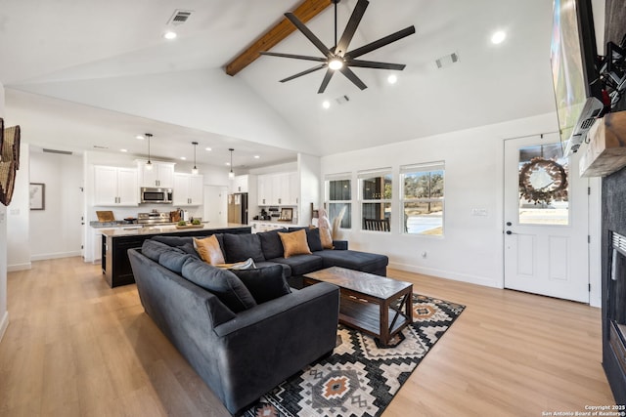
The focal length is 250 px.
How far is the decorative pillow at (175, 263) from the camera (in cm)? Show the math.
Edge pixels: (159, 255), (187, 261)
True size ≈ 24.3 cm
Size in pixels = √((187 − 159)² + (261 − 255)²) = 29 px
Distance = focal length × true size ÷ size in pixels = 250 × 24.3 ÷ 29 = 209.5 cm
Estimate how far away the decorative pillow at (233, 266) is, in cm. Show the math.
Edge pixels: (215, 266), (253, 259)
True size ≈ 35.8 cm
Size in pixels = √((253 − 215)² + (266 − 259)²) = 39 px
Distance = focal length × true size ÷ size in pixels = 250 × 35.8 ÷ 39 = 229.5 cm
